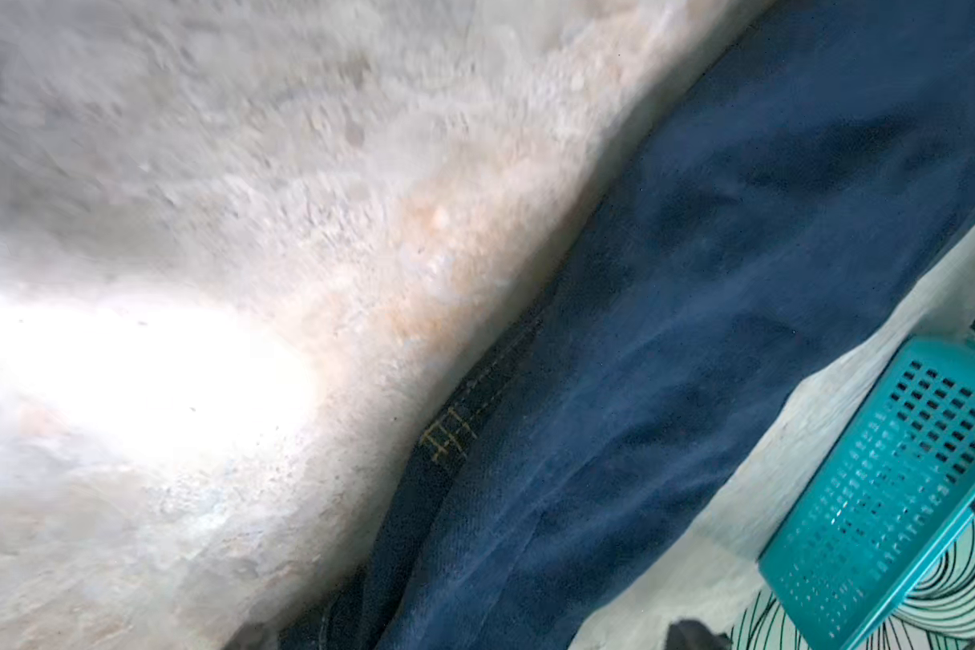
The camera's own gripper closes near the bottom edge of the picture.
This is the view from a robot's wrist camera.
### Project the fingertip-to-denim vector onto the approach axis: how long is it? Use a full sentence.
The approach-axis offset between the TCP and the denim is 5.3 in.

### you need to point at the denim - up or down in your camera picture? Use a full sentence.
In the wrist camera frame, the gripper points at the denim by going up.

### Side of the denim with respect to the end effector: left or right? Use a full sentence.
Relative to the end effector, the denim falls on the right.

